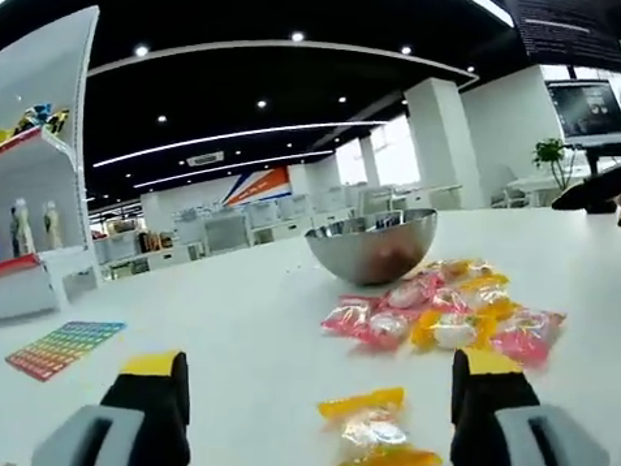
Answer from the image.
- Depth reading at the point at (471, 371)?
- roughly 0.071 m
- the point at (363, 361) or the point at (248, 306) nearer to camera
- the point at (363, 361)
- Does the point at (259, 341) or the point at (216, 300) sit farther from the camera?
- the point at (216, 300)
- Which lies at the greater depth: the point at (210, 402) or the point at (439, 98)?
- the point at (439, 98)
- How far is the point at (216, 300) to the point at (259, 341)?
- roughly 0.212 m
